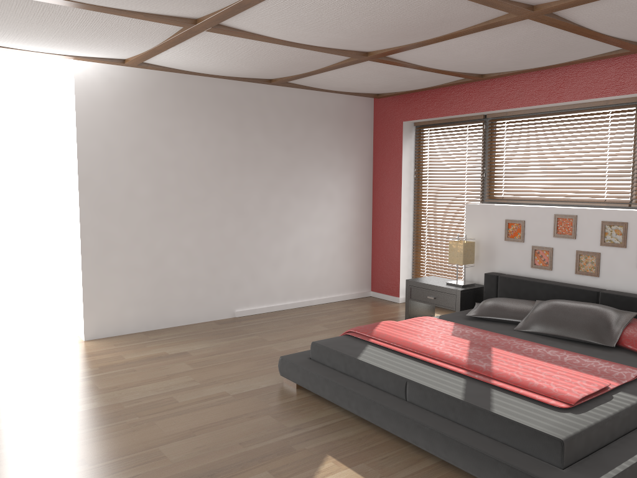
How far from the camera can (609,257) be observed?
14.5 feet

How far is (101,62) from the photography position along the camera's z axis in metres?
4.46

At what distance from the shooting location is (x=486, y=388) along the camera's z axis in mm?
2959

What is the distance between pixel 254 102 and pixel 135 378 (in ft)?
9.96

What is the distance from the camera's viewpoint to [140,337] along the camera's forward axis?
16.5 feet

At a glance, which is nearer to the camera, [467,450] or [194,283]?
[467,450]

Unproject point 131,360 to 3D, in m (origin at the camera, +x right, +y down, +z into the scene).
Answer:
(-1.48, 0.96, 4.36)

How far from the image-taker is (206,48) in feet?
13.0

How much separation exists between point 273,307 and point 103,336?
1.79 metres

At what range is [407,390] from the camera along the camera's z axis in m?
3.09

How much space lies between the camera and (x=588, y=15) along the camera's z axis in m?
3.18

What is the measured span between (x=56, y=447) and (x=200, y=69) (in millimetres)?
3069

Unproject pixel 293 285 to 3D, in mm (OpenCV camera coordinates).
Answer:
(-275, 519, 6183)

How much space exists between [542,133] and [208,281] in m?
3.52

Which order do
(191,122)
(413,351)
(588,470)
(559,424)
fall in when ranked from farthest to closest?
1. (191,122)
2. (413,351)
3. (559,424)
4. (588,470)

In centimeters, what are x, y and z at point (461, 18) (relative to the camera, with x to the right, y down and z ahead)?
(84, -129, 323)

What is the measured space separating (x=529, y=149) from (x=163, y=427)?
406 centimetres

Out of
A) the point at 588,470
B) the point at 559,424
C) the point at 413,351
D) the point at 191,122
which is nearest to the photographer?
the point at 588,470

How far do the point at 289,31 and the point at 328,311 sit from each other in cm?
334

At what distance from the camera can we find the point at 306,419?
3.28 metres

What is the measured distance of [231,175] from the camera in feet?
18.4

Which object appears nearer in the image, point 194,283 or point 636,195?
point 636,195

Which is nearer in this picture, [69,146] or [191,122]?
[69,146]
